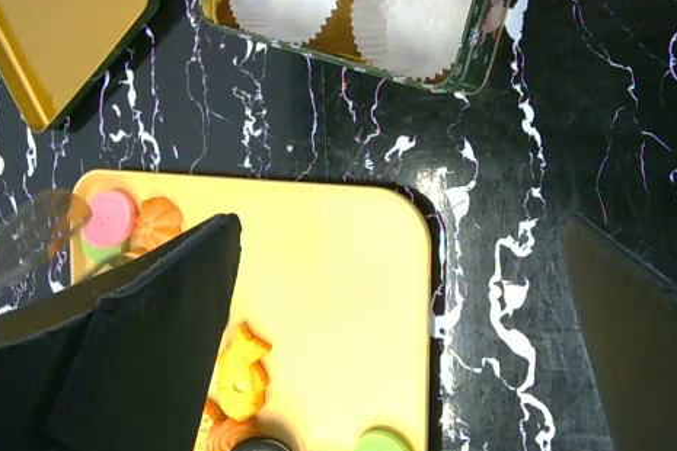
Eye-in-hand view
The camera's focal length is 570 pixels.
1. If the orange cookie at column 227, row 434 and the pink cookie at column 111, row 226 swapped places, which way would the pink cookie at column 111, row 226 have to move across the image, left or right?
right
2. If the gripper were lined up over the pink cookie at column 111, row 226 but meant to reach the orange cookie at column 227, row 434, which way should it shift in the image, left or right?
right
